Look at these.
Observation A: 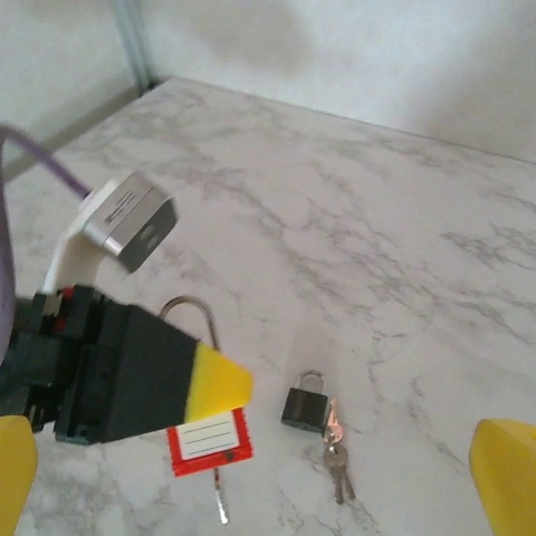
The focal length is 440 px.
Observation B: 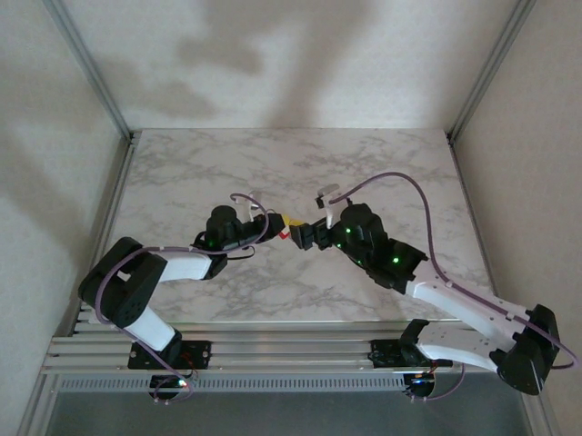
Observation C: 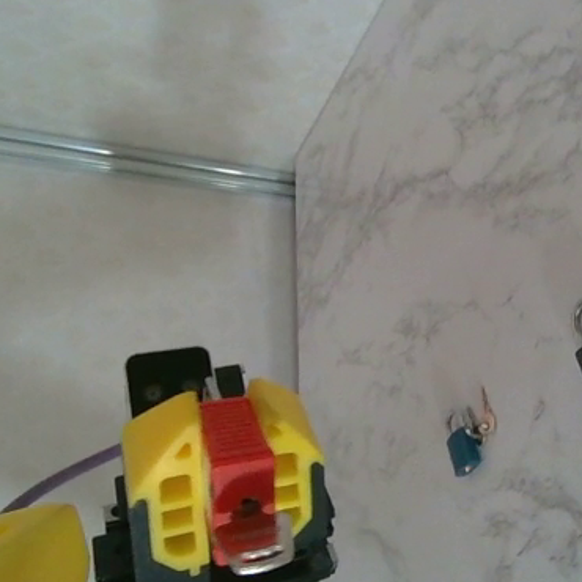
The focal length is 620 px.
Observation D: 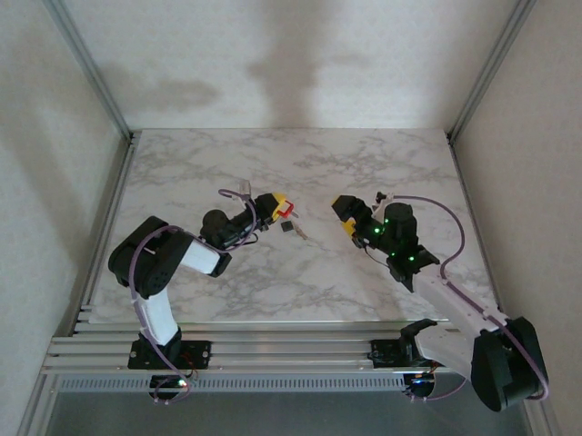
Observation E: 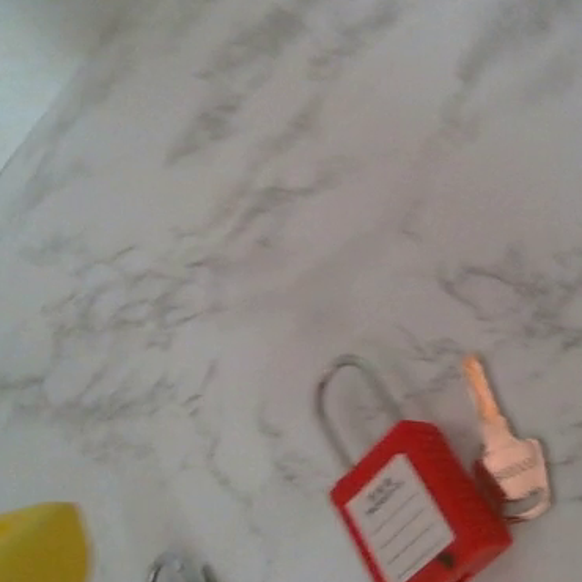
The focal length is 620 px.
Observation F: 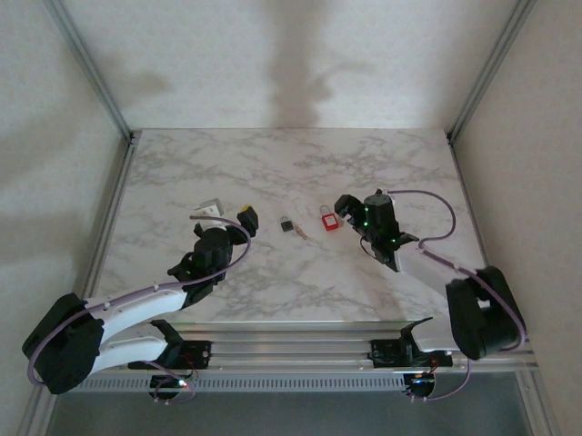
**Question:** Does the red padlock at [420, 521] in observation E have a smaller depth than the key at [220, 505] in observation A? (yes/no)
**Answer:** Yes.

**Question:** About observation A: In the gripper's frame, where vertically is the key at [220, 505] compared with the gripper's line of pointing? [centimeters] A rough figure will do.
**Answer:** Down: 21cm.

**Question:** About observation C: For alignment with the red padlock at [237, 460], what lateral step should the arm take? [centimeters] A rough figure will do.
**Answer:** Left: 4cm.

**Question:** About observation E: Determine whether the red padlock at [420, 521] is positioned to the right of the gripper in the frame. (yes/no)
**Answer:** Yes.

